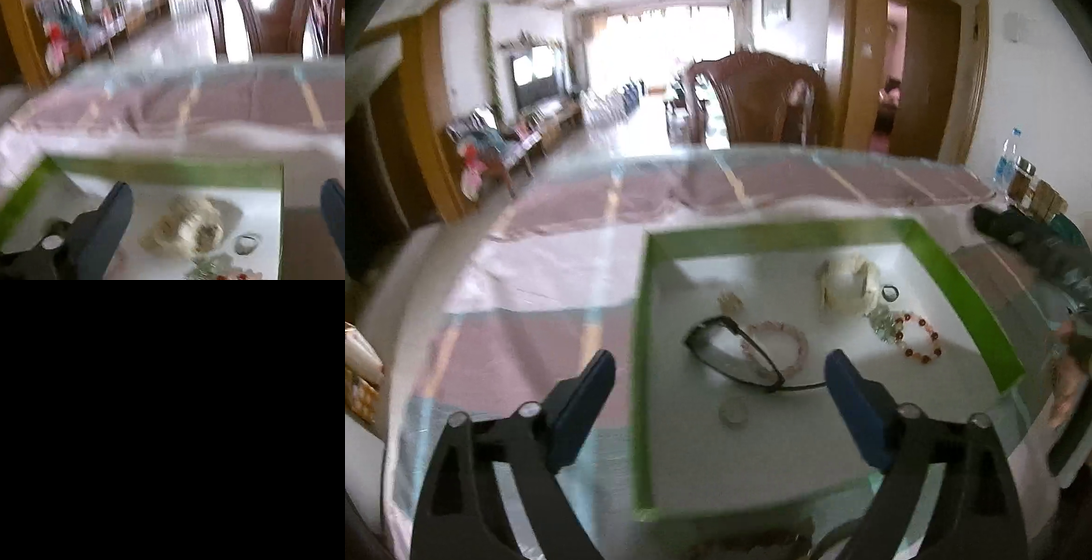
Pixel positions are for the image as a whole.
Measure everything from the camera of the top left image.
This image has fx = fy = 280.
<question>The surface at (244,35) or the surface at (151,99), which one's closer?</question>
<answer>the surface at (151,99)</answer>
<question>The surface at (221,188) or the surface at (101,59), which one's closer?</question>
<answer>the surface at (221,188)</answer>
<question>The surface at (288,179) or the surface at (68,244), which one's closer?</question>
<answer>the surface at (68,244)</answer>
